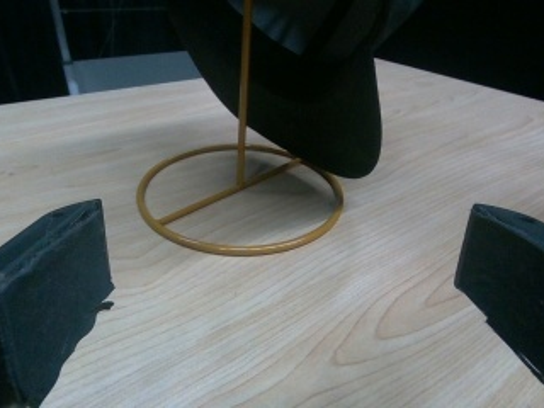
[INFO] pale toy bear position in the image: not in view
[INFO] viewer distance to pixel (58, 243): 68 mm
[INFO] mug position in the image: not found
[INFO] pixel of the cap: (313, 102)
